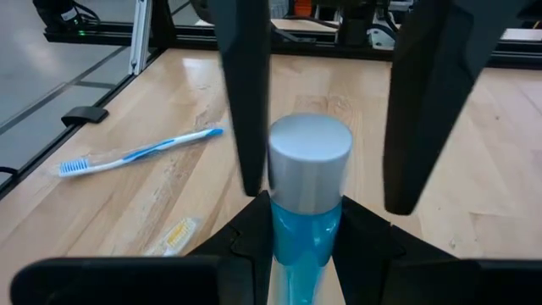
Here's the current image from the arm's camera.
depth to the pale cap at (309, 191): 73mm.
closer to camera (pixel (202, 205) vs pixel (423, 124)): Pixel (423, 124).
pixel (153, 241) distance from viewpoint: 245mm.
range the pale cap at (309, 191) to pixel (297, 141): 13mm.
camera-to-pixel (414, 141) distance: 70mm.
camera-nearest of pixel (297, 141) and pixel (491, 141): Pixel (297, 141).
range pixel (312, 37) to pixel (202, 205): 389mm.
